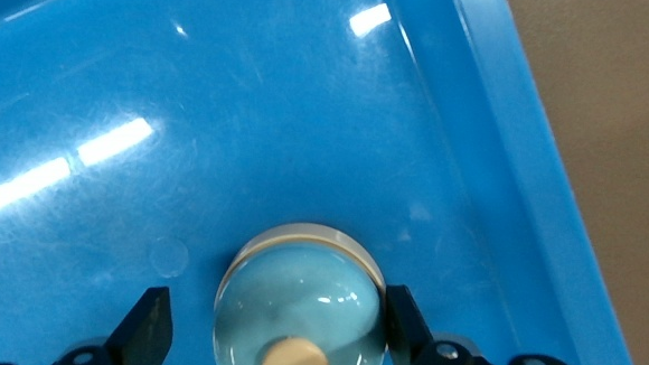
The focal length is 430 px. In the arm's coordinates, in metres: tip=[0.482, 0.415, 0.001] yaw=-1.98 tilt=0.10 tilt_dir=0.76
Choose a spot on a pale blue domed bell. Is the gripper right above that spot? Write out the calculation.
Pale blue domed bell: pixel (297, 312)
Spot straight below the gripper: (277, 299)
Gap right in the image ≈ 0.011 m
Gap up in the image ≈ 0.009 m (as if seen from straight overhead; perspective puts the point's pixel below the landing spot)
Image right, in the arm's axes = (cos(yaw), sin(yaw)) = (cos(-1.98), sin(-1.98)) = (-0.398, -0.917)
Image up, in the arm's axes = (-sin(yaw), cos(yaw)) = (0.917, -0.398)
Move = gap right × image right + gap up × image up = 0.011 × (-0.398, -0.917) + 0.009 × (0.917, -0.398) = (0.004, -0.014) m
New position = tip + move = (0.482, 0.415) + (0.004, -0.014) = (0.486, 0.401) m
Distance to move = √(0.004² + (-0.014)²) = 0.015 m
Lined up (within 0.02 m)? 0.015 < 0.02, so yes
